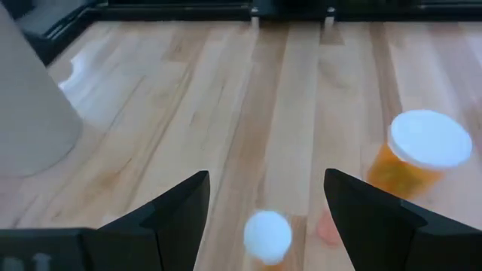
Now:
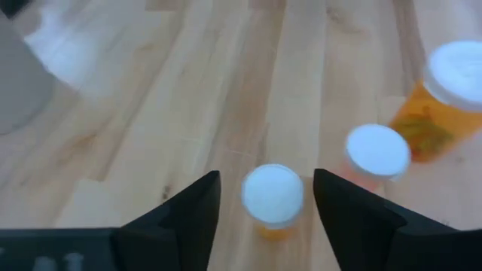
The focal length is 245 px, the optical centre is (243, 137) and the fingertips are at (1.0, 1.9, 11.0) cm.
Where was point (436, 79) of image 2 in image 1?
[395, 141]
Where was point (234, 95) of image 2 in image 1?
[238, 139]
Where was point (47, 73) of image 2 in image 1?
[76, 117]
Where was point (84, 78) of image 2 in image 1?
[109, 122]
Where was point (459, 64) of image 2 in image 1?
[413, 129]
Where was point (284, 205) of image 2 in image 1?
[277, 243]
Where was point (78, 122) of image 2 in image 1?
[104, 161]
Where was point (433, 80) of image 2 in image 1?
[394, 142]
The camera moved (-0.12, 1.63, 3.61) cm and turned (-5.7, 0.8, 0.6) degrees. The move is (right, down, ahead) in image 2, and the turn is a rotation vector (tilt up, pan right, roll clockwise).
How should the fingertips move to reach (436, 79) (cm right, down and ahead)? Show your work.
Match in image 1: (395, 141)
Lens distortion: small
Without the rotation = (395, 141) rotated by (5.7, -0.8, -0.6) degrees = (391, 115)
Shift in x = 391 - 436 = -45 px
Pixels from centre = 391 - 243 = 148 px
Depth = (focal length * move right - pixels from centre * move ahead) / shift = (245 * (-0.12) - 148 * 3.61) / (-45) = (-29.4 - 534.28) / (-45) = -563.68 / (-45) = 12.5 cm
Right of the camera ≈ 10.0 cm
Down from the camera ≈ -3.0 cm
From the fingertips = (right, down, depth) - fingertips = (10.0, -3.0, 12.5) - (1.0, 1.9, 11.0) = (9.0, -4.9, 1.5) cm
Between the fingers? no
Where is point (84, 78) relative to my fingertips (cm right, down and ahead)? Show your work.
Match in image 1: (109, 122)
Lens distortion: small
Without the rotation = (109, 122) rotated by (5.7, -0.8, -0.6) degrees = (103, 99)
Shift in y = 99 - 78 = 21 px
Pixels from centre = 99 - 137 = -38 px
Depth = (focal length * move down - pixels from centre * move ahead) / shift = (245 * 1.63 - (-38) * 3.61) / 21 = (399.35 - (-137.18)) / 21 = 536.53 / 21 = 25.5 cm
Right of the camera ≈ -16.7 cm
Down from the camera ≈ -6.3 cm
From the fingertips = (right, down, depth) - fingertips = (-16.7, -6.3, 25.5) - (1.0, 1.9, 11.0) = (-17.7, -8.2, 14.5) cm
Between the fingers? no
